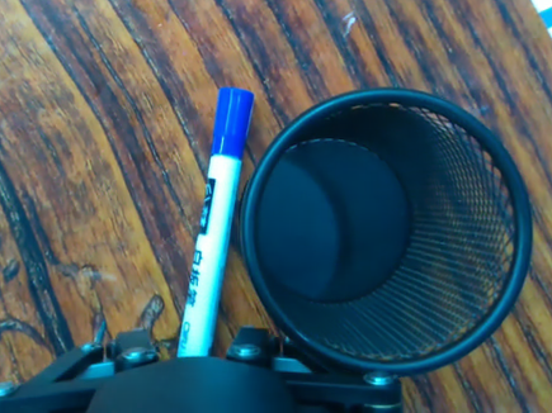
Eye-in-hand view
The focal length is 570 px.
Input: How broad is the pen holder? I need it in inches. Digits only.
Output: 3.6
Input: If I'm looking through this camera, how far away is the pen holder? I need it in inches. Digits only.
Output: 10.7
